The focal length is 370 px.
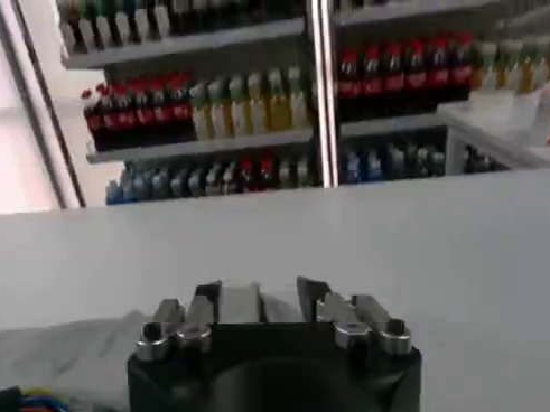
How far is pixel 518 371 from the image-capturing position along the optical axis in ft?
0.895

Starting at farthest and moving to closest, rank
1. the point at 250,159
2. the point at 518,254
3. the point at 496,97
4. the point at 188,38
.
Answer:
the point at 250,159
the point at 188,38
the point at 496,97
the point at 518,254

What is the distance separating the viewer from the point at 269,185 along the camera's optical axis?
143.1cm

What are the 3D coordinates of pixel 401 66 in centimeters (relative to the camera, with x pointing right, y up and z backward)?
(41.9, 46.4, -126.7)

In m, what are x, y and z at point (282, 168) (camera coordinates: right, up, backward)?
(0.028, 0.146, -1.463)

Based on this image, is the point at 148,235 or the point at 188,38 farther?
the point at 188,38

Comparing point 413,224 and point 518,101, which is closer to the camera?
point 413,224

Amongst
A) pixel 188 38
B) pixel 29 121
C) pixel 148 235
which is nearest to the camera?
pixel 148 235

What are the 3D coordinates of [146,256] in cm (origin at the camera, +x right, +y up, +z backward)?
(-17.3, -6.8, -48.6)

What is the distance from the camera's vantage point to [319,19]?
3.588ft

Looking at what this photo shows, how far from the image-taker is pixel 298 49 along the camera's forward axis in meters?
1.574

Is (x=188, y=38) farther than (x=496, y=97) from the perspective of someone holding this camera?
Yes

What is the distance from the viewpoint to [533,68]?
122.5 centimetres

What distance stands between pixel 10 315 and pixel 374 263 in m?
0.414

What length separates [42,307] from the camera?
40.4cm

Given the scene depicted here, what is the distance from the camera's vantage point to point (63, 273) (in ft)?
1.541

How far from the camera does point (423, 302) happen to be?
349 millimetres

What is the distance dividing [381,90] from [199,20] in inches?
26.38

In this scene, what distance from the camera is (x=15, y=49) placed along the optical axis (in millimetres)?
1941

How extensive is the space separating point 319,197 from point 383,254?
0.634ft

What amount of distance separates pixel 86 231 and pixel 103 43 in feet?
3.364

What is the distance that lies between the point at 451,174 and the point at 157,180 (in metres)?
1.054

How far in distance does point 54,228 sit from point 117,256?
0.206 meters
